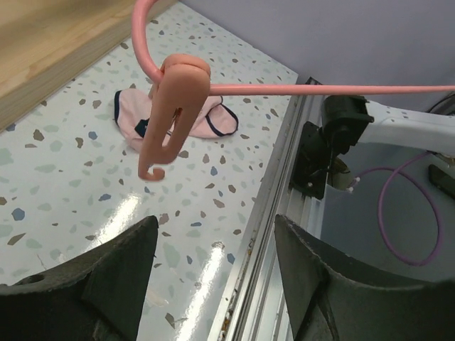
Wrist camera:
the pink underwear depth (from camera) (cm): 52.4
